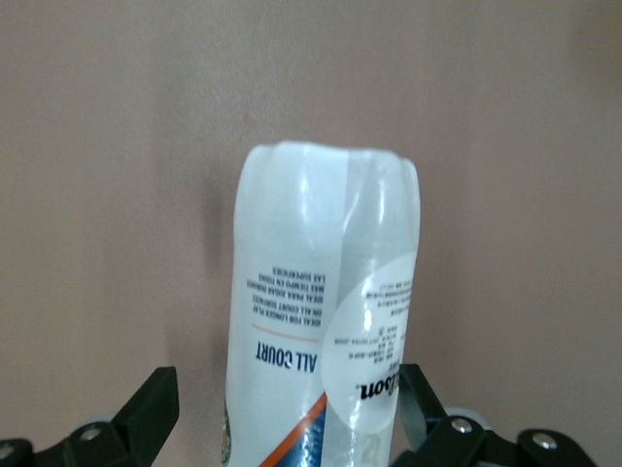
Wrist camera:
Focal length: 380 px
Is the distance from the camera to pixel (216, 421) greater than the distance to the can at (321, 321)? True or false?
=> true
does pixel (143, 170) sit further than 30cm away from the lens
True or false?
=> false
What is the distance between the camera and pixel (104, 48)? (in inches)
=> 6.9in
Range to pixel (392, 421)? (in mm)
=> 150mm
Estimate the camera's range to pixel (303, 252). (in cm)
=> 12.4cm
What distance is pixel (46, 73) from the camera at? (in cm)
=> 17.6cm
